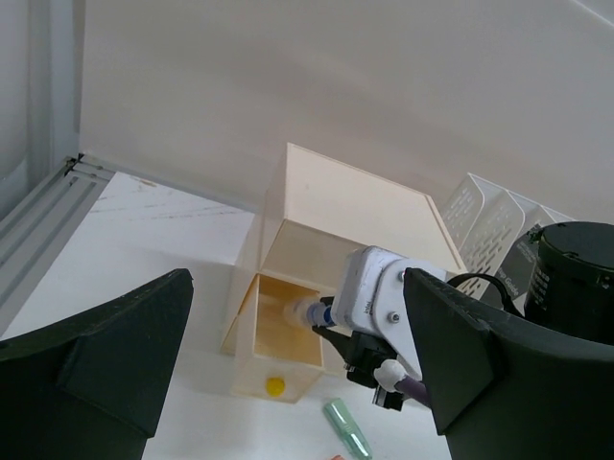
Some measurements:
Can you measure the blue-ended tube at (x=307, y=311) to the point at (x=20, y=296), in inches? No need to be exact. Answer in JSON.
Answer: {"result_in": 14}
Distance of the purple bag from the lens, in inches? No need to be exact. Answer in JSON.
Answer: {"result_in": null}
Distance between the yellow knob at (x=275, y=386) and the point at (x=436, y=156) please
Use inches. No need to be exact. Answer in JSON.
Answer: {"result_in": 22}
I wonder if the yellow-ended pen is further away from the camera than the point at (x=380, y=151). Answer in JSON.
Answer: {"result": null}
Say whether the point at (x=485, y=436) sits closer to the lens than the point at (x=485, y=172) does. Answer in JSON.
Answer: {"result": true}
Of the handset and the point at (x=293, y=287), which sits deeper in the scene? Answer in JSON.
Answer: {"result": null}
